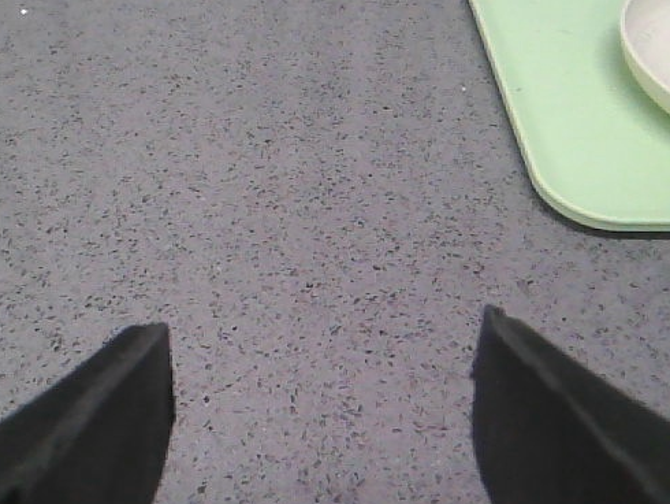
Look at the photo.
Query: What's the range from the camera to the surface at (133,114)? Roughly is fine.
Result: Approx. 37 centimetres
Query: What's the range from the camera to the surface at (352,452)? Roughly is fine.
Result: Approx. 24 centimetres
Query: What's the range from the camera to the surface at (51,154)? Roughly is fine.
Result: Approx. 34 centimetres
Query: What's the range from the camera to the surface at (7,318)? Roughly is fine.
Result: Approx. 28 centimetres
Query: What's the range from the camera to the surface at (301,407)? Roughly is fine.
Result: Approx. 25 centimetres
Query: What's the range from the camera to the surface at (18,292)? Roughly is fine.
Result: Approx. 28 centimetres
